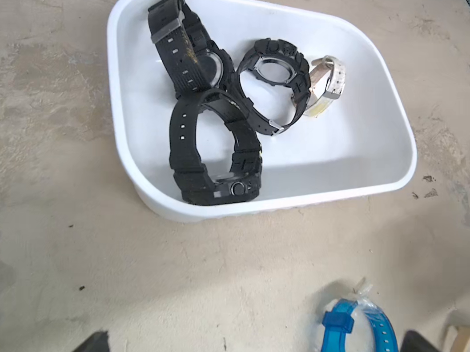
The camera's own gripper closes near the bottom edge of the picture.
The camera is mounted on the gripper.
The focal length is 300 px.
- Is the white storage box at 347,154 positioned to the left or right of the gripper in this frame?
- right
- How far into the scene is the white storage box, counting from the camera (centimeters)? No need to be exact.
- around 31 cm
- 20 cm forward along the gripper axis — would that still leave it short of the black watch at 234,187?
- no
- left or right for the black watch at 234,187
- left
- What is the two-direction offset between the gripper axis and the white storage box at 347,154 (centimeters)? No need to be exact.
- right: 9 cm, down: 4 cm
